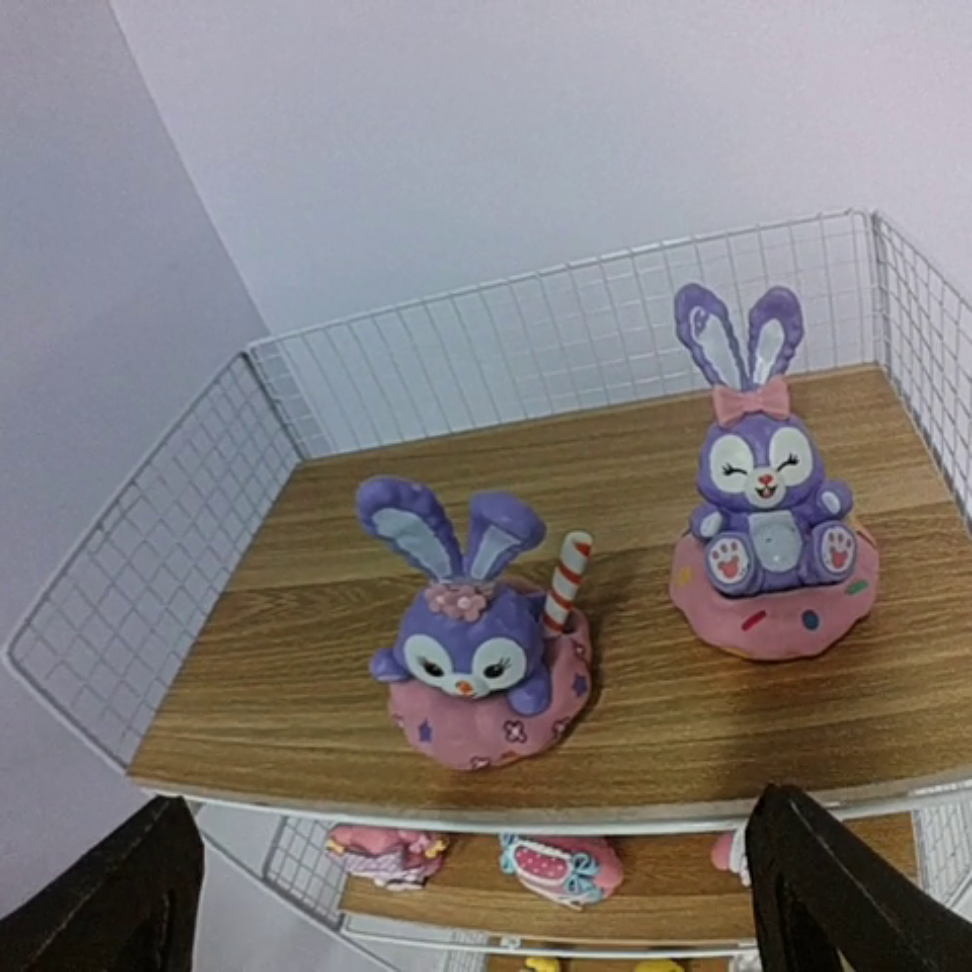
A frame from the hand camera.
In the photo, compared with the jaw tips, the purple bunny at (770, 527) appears higher.
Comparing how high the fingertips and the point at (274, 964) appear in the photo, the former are higher.
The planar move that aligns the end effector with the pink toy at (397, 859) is 1.3 inches to the left and 7.6 inches down.
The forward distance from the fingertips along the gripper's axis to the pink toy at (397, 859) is 4.8 inches.
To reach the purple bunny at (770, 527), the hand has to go right.
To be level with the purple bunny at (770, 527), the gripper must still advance 3.7 inches.
